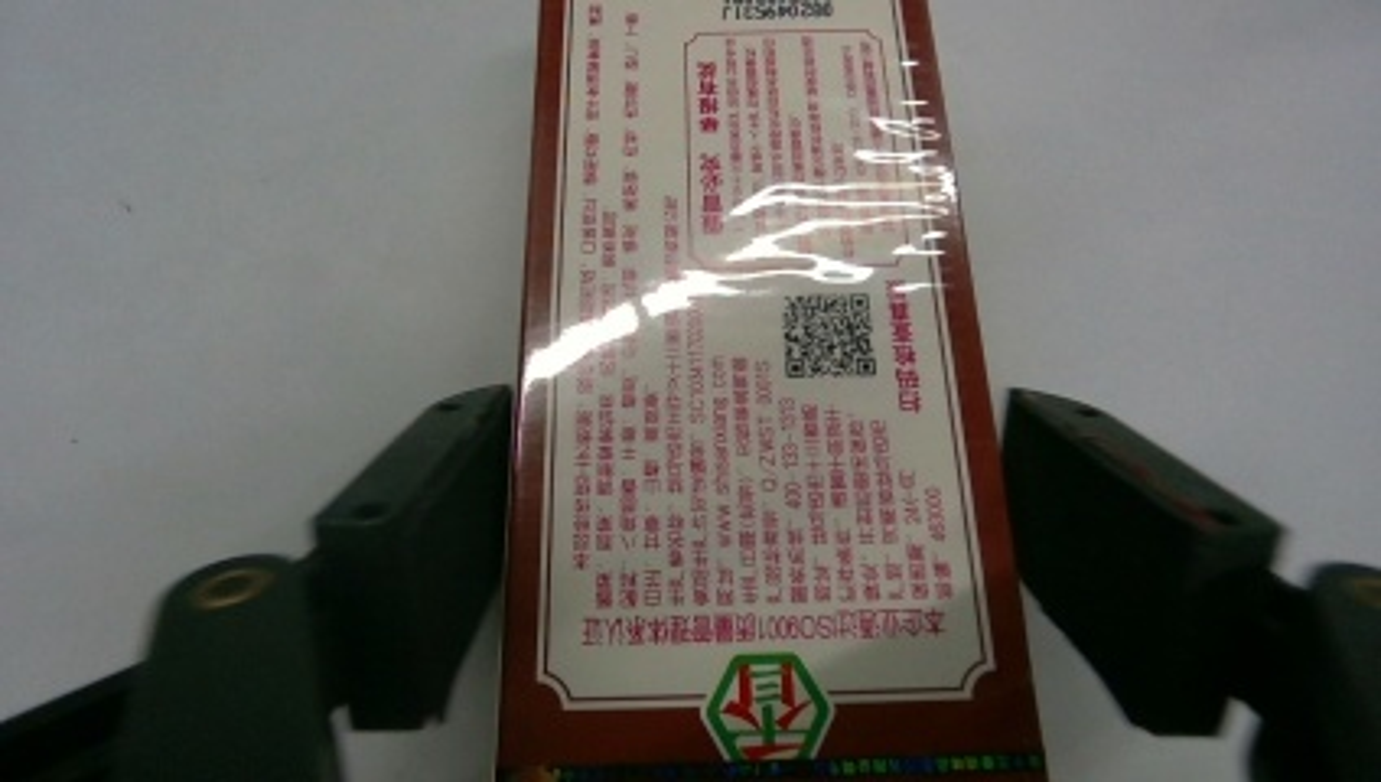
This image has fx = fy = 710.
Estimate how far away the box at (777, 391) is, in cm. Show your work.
Real size ≈ 5.4 cm
Edges: (522, 391), (988, 391)
Size in the image = 988 - 522 = 466 px
Depth = focal length * real size / size in the image = 710 * 5.4 / 466 = 8.2 cm
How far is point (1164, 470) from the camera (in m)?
0.068
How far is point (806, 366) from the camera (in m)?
0.088
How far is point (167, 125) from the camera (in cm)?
13.1
